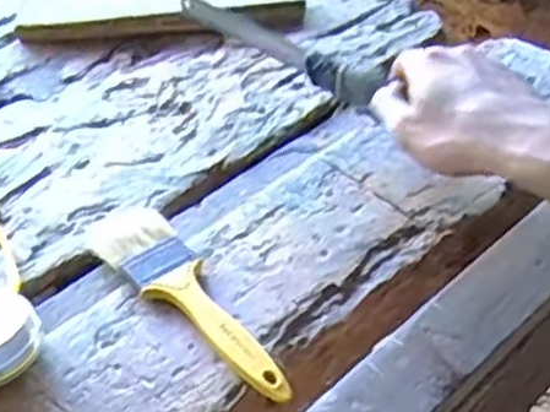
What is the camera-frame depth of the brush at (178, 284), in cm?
53.3
